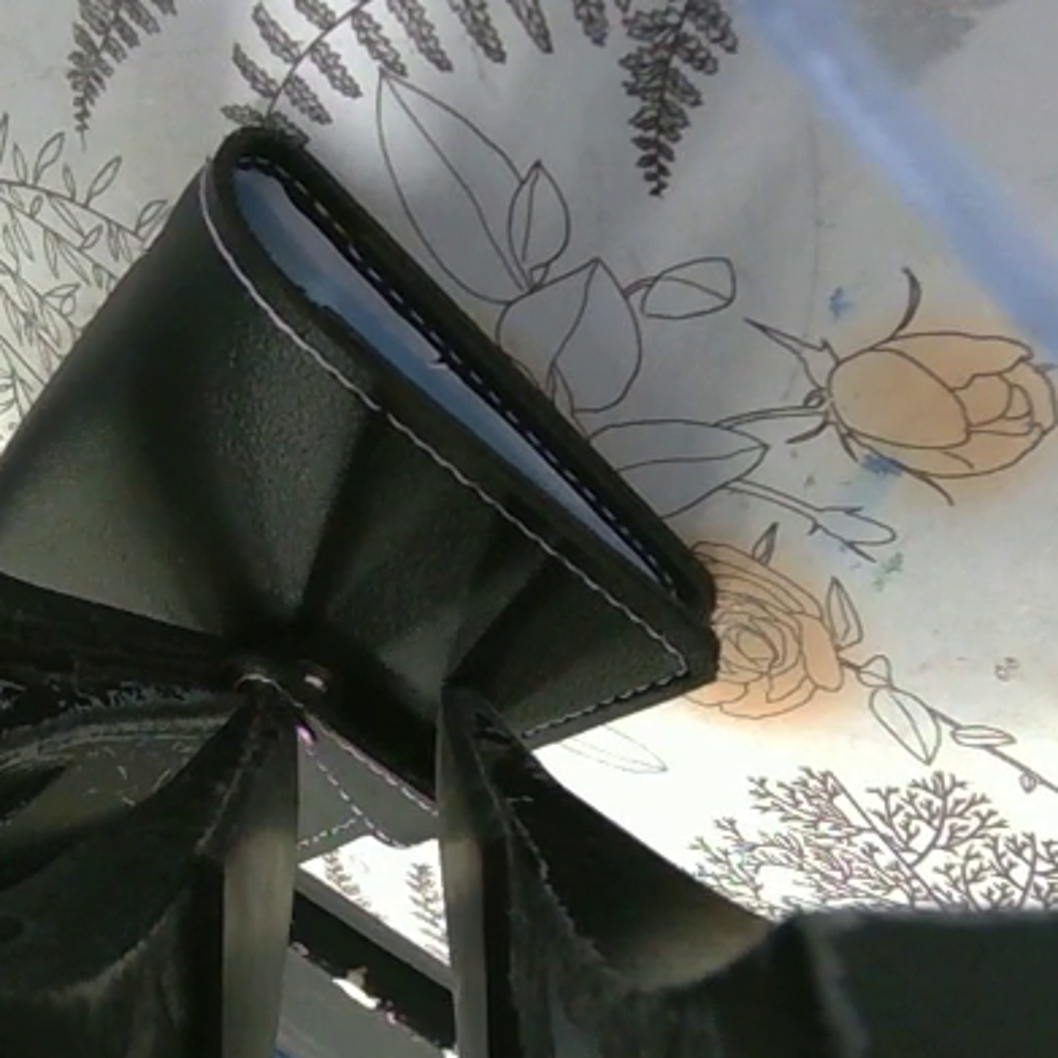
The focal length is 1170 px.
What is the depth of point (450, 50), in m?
0.108
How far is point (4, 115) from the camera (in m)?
0.139
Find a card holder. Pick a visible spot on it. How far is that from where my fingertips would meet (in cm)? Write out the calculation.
Where the fingertips would meet: pixel (364, 710), depth ≈ 14.9 cm
Card holder: pixel (290, 477), depth ≈ 13.3 cm
Forward = object depth - fingertip depth = 13.3 - 14.9 = -1.6 cm
Right of the fingertips ≈ -0.8 cm
Down from the fingertips ≈ -2.8 cm
Distance = √(forward² + right² + down²) = √((-1.6)² + (-0.8)² + (-2.8)²) = 3.3 cm
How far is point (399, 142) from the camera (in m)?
0.116
